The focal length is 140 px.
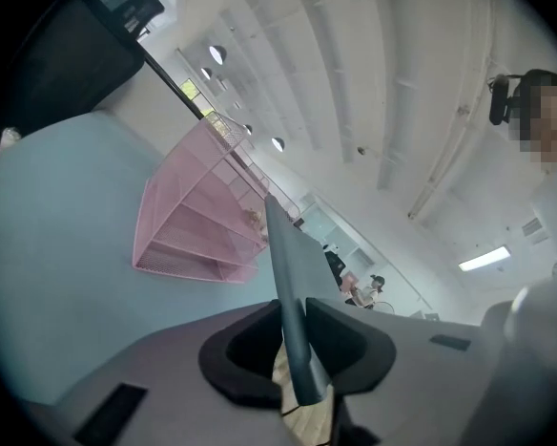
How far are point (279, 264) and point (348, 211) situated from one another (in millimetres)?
4146

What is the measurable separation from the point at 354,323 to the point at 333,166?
4.987m

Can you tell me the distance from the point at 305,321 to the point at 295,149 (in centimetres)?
566.3

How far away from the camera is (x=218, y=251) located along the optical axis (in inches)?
12.03

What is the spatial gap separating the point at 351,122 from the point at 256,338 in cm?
397.2

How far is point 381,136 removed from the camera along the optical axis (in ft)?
7.444

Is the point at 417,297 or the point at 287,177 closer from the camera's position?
the point at 417,297

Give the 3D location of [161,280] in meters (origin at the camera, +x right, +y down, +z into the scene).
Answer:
(-0.221, 0.105, 0.223)

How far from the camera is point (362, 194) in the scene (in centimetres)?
368.8

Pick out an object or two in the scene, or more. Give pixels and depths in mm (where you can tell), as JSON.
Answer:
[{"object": "organizer", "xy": [200, 219]}, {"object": "notebook", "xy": [291, 283], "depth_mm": 106}]

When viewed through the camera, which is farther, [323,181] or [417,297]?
[323,181]

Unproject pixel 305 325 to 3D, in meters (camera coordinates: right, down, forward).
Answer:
(0.019, 0.076, 0.092)

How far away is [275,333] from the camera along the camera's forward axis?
0.084 meters

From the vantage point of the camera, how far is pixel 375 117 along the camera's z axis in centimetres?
211.3

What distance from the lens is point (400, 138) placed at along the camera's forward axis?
2.036 m

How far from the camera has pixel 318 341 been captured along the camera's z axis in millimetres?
78

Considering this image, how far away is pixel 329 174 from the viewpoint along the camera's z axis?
4315 mm
